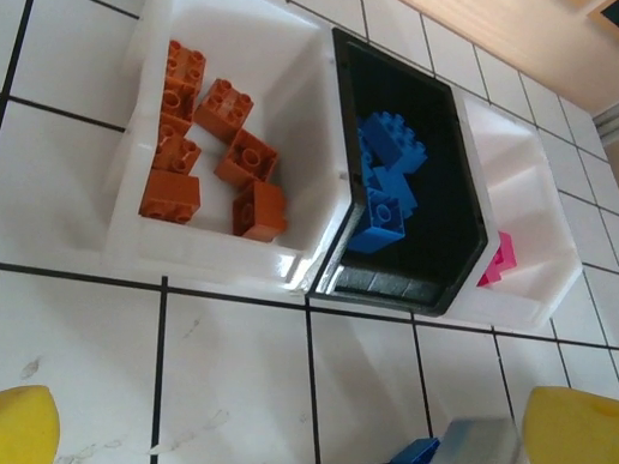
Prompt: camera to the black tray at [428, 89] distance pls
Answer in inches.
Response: Around 14.9 in.

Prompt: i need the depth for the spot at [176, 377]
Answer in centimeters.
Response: Around 25.2 cm.

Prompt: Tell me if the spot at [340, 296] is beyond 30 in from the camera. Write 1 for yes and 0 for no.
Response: 0

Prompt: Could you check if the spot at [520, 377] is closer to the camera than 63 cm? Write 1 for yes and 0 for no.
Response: 1

